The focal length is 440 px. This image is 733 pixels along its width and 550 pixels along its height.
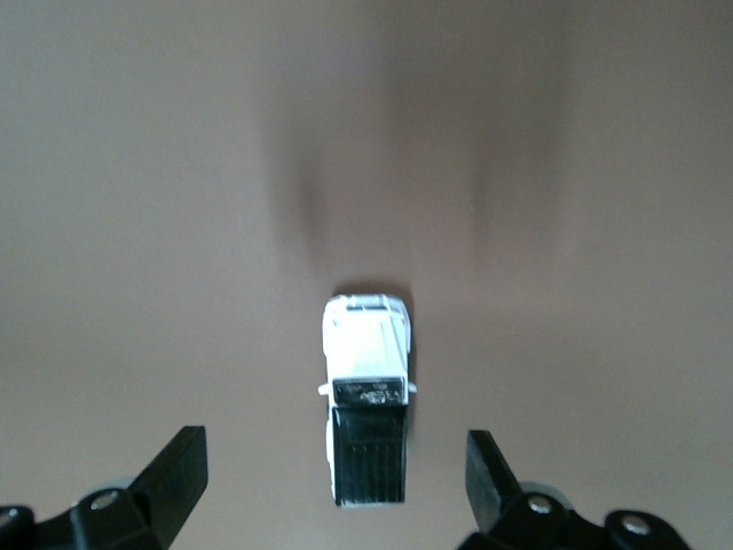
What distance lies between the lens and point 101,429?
0.967ft

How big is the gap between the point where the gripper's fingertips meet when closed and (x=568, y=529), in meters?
0.086

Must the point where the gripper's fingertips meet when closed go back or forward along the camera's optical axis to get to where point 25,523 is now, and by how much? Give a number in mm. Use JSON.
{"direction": "back", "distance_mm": 63}

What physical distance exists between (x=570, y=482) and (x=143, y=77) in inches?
15.08

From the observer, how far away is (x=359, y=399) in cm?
24.1

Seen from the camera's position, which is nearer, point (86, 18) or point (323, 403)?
point (86, 18)

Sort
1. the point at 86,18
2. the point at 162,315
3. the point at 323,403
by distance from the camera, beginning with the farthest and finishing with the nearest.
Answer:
the point at 323,403
the point at 162,315
the point at 86,18

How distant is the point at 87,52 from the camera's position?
0.228 meters

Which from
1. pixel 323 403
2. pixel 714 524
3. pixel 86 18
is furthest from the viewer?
pixel 714 524

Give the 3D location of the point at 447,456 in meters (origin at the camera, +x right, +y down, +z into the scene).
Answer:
(0.055, 0.128, 0.314)

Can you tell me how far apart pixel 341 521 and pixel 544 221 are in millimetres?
257

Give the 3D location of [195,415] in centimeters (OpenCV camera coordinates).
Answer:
(-11.6, 9.3, 29.5)

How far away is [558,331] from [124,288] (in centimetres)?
27.3

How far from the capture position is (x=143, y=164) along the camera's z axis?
24.6 centimetres

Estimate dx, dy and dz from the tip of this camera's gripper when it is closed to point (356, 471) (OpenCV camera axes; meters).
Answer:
(0.004, 0.050, 0.086)

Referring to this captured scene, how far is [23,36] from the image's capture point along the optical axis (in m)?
0.224

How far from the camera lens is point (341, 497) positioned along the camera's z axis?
255 millimetres

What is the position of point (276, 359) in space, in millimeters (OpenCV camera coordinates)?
(-60, 53, 285)

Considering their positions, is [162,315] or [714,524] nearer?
[162,315]

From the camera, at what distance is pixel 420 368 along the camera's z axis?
11.40 inches

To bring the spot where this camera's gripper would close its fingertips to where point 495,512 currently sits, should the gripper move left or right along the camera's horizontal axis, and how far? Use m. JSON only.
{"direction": "right", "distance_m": 0.043}

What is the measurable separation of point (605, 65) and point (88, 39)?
273 millimetres

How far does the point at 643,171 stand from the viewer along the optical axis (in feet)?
0.844

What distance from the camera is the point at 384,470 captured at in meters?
0.251

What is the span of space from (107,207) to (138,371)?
10.6cm

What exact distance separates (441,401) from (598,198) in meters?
0.161

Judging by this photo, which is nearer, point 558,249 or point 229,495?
point 558,249
